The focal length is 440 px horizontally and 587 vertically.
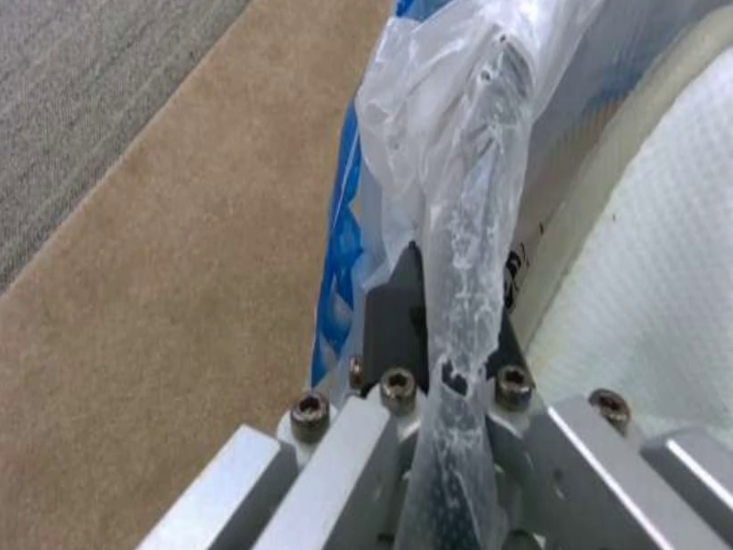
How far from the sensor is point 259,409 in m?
0.417

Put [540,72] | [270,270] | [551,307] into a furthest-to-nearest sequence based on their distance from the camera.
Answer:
[270,270], [551,307], [540,72]

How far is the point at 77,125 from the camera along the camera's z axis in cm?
52.8

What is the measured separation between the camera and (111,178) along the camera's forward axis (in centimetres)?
49.7

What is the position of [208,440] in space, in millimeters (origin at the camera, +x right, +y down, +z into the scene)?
(-142, 113, 402)

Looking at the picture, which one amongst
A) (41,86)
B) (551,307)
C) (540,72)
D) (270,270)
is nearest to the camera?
(540,72)

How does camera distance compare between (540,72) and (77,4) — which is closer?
(540,72)

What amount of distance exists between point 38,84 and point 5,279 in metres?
0.206

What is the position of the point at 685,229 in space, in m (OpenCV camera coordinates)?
(0.099, -0.011, 0.129)

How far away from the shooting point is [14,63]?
1.813 feet

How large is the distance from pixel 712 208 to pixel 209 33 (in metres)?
0.617

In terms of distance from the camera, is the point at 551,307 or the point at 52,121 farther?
the point at 52,121

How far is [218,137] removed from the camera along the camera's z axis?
533 millimetres

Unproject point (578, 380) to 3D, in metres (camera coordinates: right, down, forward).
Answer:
(0.073, 0.027, 0.145)

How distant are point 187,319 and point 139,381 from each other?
0.061 meters

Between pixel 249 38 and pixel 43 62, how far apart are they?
249 millimetres

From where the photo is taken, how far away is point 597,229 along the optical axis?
0.134 metres

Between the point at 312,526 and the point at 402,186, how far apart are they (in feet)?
0.284

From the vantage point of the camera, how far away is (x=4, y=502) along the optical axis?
0.370 metres

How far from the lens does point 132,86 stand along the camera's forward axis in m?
0.558

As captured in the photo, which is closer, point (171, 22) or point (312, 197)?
point (312, 197)

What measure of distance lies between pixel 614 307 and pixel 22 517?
0.451 metres

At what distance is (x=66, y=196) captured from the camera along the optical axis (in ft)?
1.612
